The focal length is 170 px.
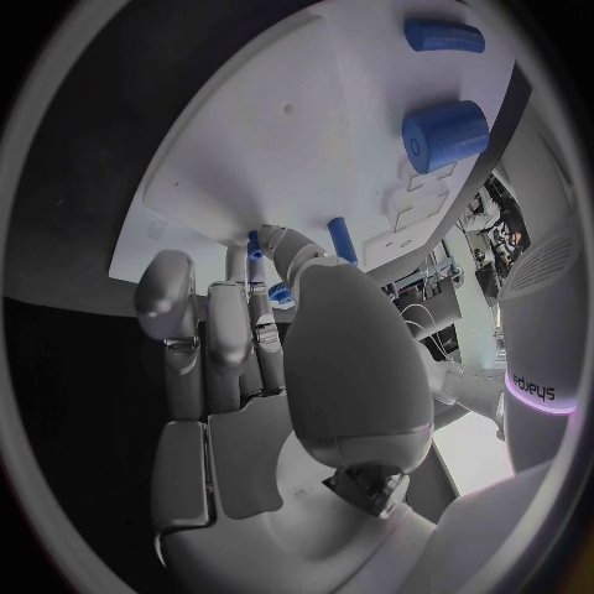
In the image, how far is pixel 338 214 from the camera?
0.449 feet

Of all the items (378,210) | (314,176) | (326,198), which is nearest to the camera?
(314,176)

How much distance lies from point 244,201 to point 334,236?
0.077 m

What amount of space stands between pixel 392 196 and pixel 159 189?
0.191 meters

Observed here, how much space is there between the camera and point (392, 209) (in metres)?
0.147

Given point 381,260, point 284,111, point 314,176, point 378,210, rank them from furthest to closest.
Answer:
point 381,260 > point 378,210 > point 314,176 > point 284,111

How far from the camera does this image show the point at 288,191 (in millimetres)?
99

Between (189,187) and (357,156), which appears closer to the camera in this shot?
(189,187)

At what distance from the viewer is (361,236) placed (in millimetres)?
207

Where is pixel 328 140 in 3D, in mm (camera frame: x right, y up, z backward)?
(20, 72, -78)

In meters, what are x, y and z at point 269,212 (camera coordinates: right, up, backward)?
(-0.017, 0.047, -0.110)

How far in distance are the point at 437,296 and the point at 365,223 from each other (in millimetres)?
1559

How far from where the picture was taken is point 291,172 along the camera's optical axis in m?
0.088

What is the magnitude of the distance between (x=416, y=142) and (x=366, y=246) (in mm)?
165

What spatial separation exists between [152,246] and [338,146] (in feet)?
0.488

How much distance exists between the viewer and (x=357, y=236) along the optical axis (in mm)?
202

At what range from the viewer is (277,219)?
0.120 m

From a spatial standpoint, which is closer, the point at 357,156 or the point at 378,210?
the point at 357,156

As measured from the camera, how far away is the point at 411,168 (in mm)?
106

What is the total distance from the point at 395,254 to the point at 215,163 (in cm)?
34.4

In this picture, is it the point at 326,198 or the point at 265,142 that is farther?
the point at 326,198

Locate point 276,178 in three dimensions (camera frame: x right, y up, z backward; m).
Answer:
(-0.010, 0.055, -0.088)

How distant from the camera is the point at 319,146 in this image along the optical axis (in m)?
0.080
